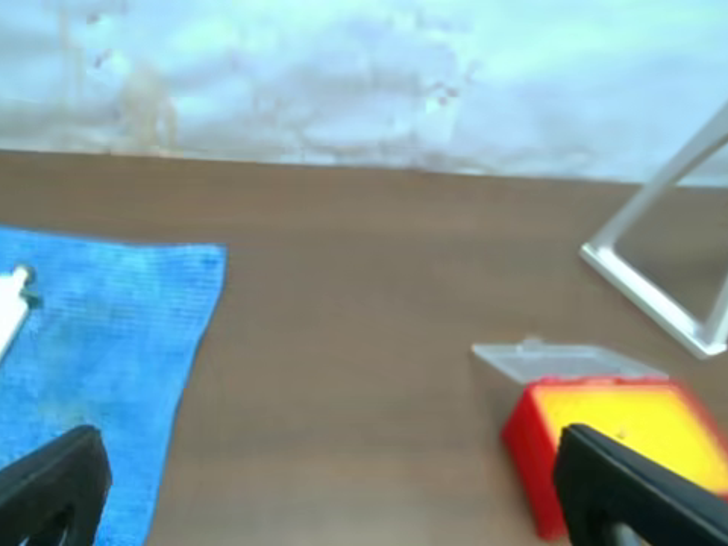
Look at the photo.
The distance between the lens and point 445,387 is 0.407 metres.
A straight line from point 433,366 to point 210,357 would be 0.185 metres long.
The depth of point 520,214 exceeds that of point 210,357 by 0.255 metres.
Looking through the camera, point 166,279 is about 0.435 metres away.
